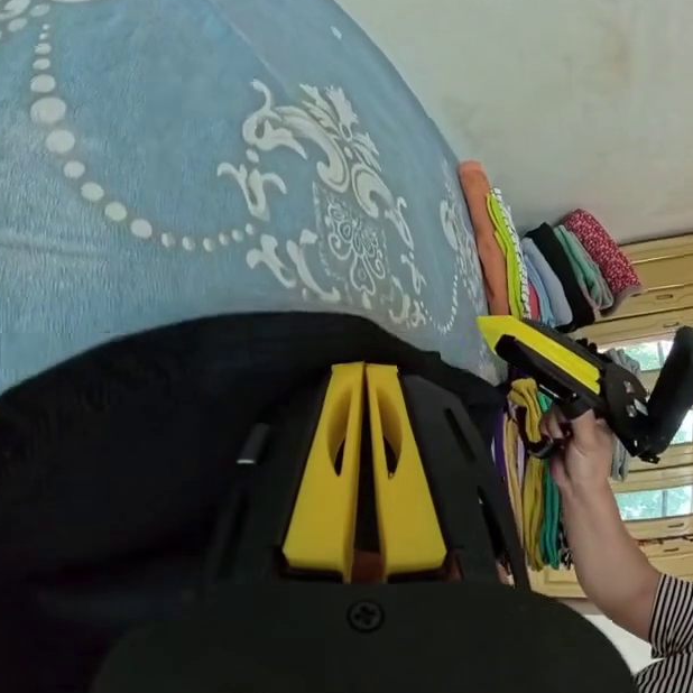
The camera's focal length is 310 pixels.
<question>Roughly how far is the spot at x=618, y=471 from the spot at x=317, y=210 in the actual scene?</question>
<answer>110.9 cm.</answer>
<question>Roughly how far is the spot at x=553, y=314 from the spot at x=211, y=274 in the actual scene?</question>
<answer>115.3 cm.</answer>
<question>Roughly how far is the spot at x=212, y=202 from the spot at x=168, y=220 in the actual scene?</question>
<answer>3.3 cm.</answer>
